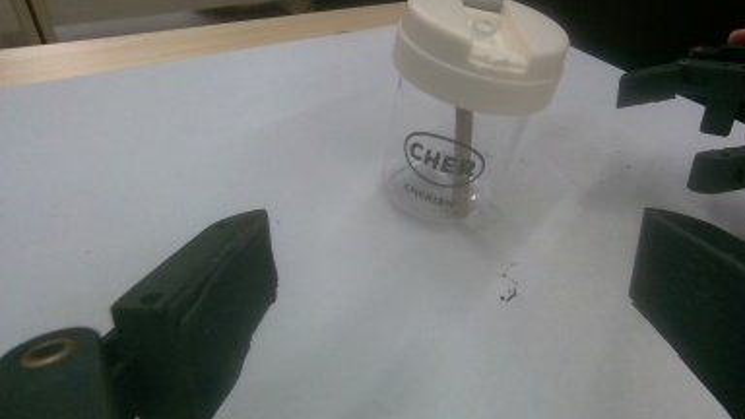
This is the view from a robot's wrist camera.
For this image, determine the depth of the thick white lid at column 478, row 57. about 17.0 cm
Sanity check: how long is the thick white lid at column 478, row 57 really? about 7.5 cm
